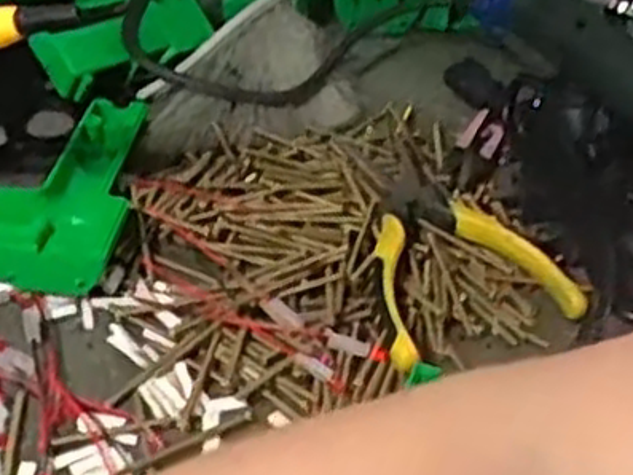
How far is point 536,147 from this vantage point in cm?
58.6

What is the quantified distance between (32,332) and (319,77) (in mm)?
224

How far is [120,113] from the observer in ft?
1.983

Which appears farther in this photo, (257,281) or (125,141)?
(125,141)

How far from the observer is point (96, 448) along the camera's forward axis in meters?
0.445

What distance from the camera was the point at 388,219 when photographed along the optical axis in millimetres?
520

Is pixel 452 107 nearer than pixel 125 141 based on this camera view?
No

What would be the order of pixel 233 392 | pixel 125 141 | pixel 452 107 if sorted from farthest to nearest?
pixel 452 107 → pixel 125 141 → pixel 233 392

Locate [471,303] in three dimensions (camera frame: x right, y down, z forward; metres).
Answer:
(0.074, 0.032, 0.512)

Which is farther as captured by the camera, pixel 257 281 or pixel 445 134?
pixel 445 134

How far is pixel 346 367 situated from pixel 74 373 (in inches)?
4.87

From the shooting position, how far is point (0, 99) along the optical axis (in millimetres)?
644

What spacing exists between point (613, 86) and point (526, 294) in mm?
137

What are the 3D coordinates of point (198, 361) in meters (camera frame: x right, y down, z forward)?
(-0.054, 0.057, 0.489)

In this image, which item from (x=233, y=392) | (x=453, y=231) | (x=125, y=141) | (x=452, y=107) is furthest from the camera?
(x=452, y=107)

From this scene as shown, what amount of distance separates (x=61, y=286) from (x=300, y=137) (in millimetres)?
163

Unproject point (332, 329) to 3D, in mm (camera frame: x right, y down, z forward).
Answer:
(7, 42, 487)

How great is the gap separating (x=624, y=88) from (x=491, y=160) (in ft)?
0.259

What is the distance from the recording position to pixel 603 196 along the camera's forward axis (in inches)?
22.43

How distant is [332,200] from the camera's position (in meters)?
0.550

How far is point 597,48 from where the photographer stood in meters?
0.583

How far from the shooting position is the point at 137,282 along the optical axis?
20.60 inches
